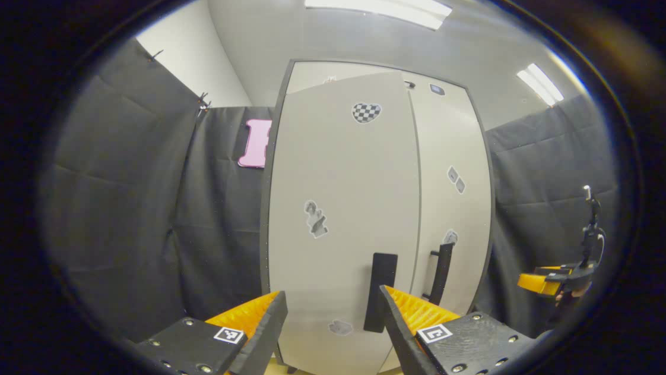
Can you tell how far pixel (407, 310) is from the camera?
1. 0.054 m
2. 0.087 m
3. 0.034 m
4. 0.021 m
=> 2
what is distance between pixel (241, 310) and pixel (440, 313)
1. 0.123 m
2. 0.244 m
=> 1
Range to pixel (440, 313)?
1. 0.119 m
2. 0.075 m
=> 2
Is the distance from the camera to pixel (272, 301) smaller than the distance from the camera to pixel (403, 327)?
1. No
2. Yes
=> 1
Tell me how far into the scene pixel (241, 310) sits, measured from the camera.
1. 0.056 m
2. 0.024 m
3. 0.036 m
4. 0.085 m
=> 4
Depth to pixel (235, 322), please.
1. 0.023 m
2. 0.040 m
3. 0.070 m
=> 3
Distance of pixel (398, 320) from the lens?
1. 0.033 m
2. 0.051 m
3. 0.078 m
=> 3
